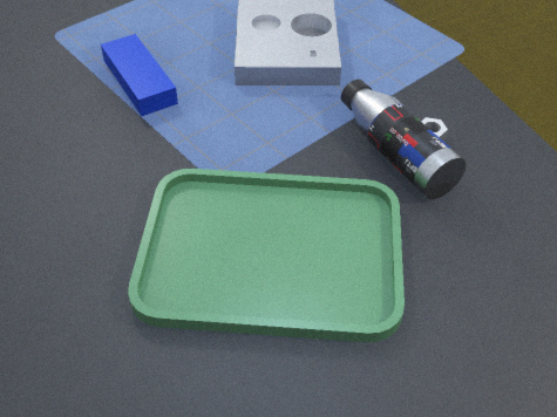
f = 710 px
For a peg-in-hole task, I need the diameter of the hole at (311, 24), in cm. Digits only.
4.6
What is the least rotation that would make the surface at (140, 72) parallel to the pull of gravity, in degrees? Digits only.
90
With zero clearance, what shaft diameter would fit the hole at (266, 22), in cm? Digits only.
3.3
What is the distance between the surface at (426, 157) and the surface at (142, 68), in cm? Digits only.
31.2
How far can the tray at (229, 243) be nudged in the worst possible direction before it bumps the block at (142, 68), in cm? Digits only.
10.0
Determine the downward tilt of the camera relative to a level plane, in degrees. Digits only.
48
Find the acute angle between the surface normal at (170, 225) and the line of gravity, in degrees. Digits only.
0
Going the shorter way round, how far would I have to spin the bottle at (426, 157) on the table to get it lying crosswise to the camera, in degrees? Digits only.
59
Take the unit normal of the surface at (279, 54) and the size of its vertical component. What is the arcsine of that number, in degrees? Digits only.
90
